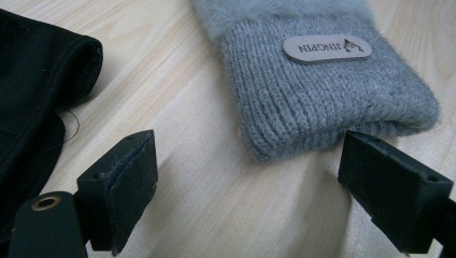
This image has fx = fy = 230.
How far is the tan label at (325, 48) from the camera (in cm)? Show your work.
True size ≈ 3.7 cm
Edges: (283, 48), (370, 48)
Apparent size = 370 − 283 = 87 px
Distance = focal length × true size ÷ apparent size = 230 × 3.7 ÷ 87 = 9.8 cm
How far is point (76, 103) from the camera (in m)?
0.122
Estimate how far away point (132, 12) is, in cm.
15.6
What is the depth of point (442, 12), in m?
0.158
